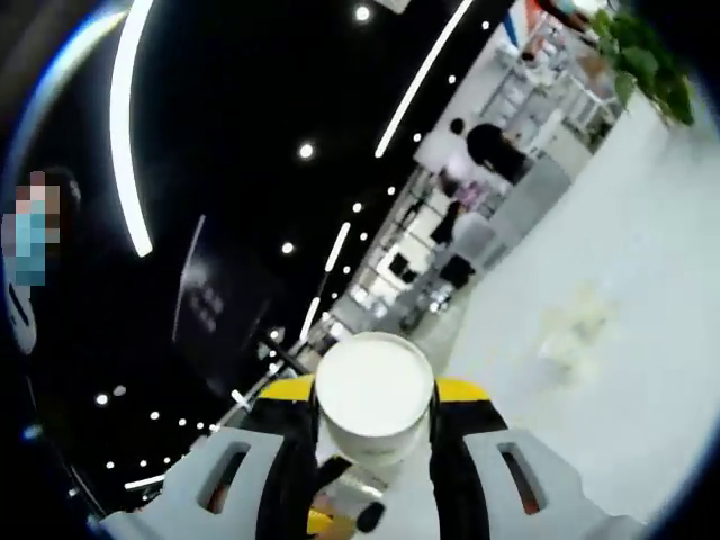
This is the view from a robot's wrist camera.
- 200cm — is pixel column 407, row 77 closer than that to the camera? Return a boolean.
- false
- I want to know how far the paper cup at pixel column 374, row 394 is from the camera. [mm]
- 91mm.
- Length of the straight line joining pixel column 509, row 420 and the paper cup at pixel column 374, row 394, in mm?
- Best guess: 406mm.
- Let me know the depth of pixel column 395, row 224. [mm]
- Around 6229mm.
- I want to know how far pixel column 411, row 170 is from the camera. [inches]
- I'd say 213.6in.
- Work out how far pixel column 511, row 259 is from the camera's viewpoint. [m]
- It's roughly 0.911m from the lens.
